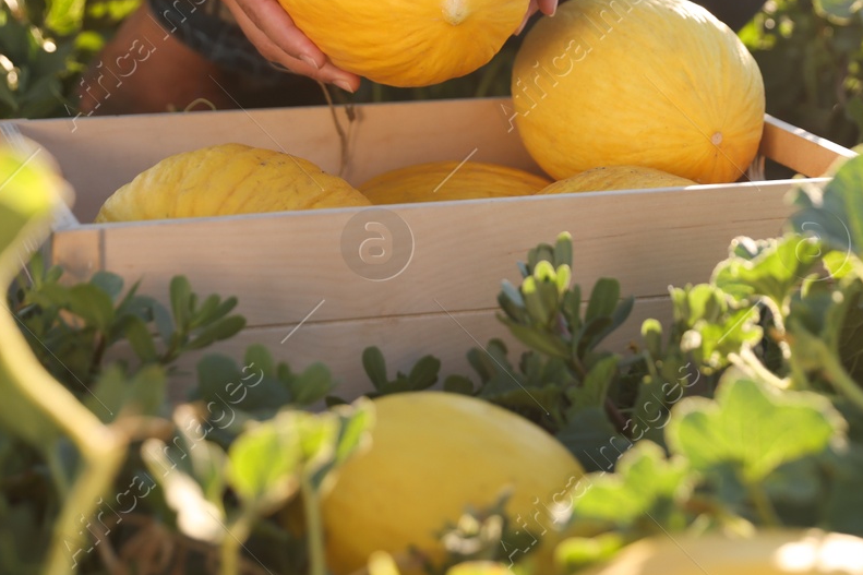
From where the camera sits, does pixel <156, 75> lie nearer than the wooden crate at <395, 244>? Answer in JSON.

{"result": false}

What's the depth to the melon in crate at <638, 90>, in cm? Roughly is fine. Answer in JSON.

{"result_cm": 138}

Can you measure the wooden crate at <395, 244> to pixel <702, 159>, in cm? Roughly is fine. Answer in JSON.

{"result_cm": 28}

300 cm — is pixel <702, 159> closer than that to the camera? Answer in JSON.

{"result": true}

